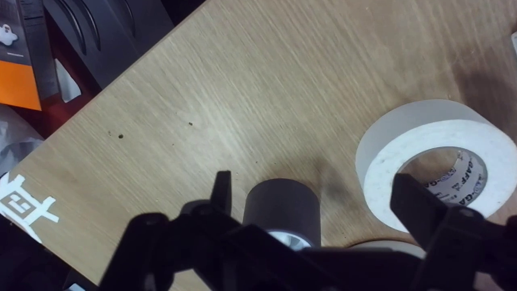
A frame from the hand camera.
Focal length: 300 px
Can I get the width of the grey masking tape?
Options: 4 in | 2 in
4 in
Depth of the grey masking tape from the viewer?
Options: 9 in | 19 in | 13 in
13 in
